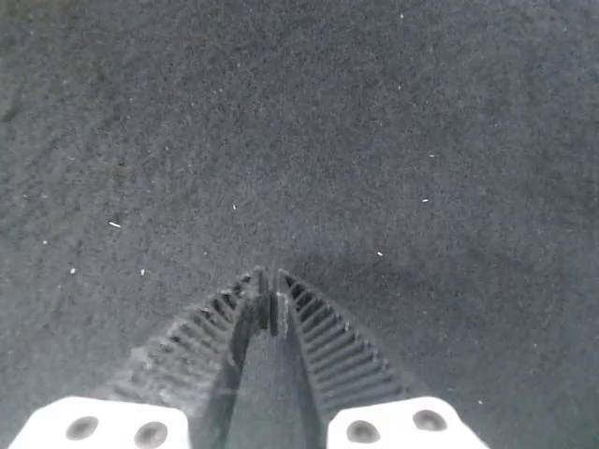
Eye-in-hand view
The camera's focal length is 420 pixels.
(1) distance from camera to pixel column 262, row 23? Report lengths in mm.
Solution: 143 mm
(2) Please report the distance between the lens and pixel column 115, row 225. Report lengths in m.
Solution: 0.138 m
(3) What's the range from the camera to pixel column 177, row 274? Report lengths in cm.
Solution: 13.6 cm
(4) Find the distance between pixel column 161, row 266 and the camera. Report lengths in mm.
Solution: 136 mm
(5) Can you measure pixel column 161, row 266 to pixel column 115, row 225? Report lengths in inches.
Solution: 0.8 in
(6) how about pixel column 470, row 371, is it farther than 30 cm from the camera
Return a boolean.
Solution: False
